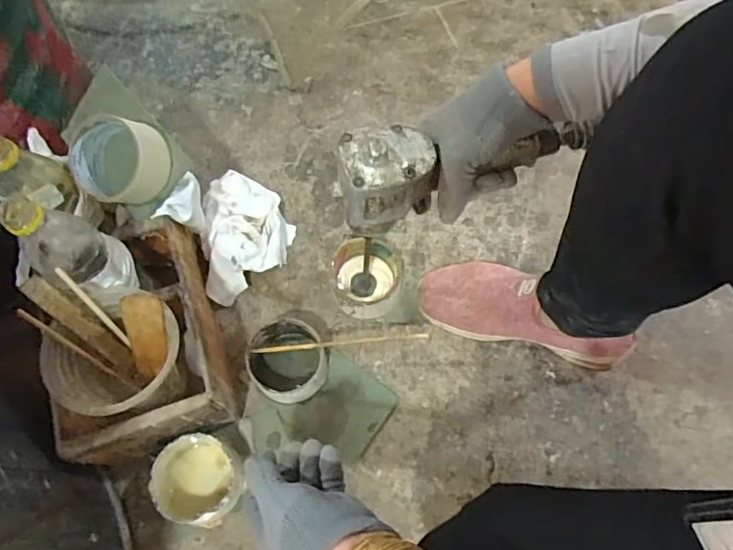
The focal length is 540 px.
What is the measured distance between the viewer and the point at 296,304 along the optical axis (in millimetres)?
656

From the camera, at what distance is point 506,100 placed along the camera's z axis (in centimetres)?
36.2

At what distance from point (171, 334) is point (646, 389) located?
1.664 feet

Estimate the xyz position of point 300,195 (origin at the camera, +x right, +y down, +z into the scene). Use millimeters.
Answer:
(-88, -106, 715)

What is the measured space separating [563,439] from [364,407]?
218 millimetres

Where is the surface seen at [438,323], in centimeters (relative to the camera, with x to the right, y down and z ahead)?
(8.4, 5.7, 62.8)

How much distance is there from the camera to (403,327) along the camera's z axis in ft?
2.08

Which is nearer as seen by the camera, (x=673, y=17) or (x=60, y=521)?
(x=673, y=17)

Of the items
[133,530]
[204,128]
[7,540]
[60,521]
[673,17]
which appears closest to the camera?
[673,17]

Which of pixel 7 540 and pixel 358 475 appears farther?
pixel 358 475

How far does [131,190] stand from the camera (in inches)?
21.74

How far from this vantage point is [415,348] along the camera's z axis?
0.62 m

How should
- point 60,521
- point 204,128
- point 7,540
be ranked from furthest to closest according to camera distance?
point 204,128
point 60,521
point 7,540

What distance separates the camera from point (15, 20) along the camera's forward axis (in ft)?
1.86

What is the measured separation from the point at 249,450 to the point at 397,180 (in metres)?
0.36

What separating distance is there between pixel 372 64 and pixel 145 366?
0.54 meters

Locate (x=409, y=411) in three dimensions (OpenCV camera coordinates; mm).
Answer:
(48, 151, 597)

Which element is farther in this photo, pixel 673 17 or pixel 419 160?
pixel 419 160

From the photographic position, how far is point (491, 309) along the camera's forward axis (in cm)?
57.6

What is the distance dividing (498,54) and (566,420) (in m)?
0.54

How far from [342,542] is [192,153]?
572 mm

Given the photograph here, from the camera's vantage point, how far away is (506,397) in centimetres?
60.0

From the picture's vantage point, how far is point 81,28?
0.87 m
